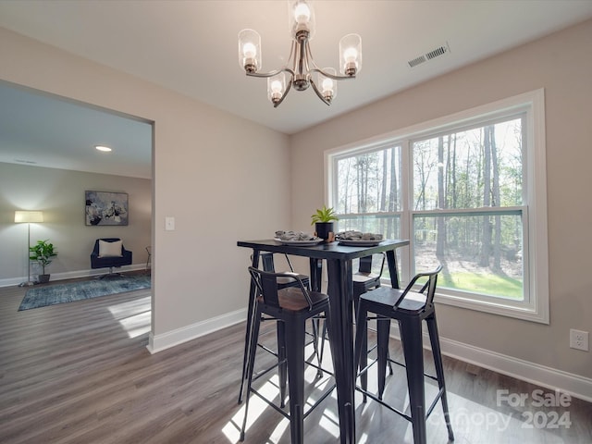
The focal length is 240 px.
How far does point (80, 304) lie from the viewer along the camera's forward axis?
3.66m

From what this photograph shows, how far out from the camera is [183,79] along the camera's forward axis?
7.33 ft

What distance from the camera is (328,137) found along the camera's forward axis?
3.15 metres

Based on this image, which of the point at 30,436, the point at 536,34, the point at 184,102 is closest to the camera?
the point at 30,436

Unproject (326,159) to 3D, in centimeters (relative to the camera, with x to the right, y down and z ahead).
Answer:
(40, -84, 317)

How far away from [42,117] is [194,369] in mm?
3556

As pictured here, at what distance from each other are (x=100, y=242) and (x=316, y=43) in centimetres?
640

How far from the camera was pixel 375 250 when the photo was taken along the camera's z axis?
122 cm

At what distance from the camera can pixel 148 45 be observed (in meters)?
1.81

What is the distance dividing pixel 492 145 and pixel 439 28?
107cm

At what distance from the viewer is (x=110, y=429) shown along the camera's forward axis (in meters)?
1.41

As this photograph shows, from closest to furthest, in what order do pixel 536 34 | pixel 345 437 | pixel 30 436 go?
pixel 345 437 < pixel 30 436 < pixel 536 34

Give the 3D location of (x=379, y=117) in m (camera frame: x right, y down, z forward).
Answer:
(0.94, -1.17, 2.63)

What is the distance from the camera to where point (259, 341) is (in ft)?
8.05

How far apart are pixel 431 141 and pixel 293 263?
91.9 inches

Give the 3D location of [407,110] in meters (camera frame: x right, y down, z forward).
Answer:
(1.15, -1.15, 2.42)

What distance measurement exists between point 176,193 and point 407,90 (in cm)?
260

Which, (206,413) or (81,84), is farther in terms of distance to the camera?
(81,84)

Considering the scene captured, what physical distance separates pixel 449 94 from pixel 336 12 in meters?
1.33

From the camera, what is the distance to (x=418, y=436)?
108cm

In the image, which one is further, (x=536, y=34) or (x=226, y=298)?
(x=226, y=298)

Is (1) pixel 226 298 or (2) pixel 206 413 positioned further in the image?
(1) pixel 226 298

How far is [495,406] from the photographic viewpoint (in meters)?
1.56
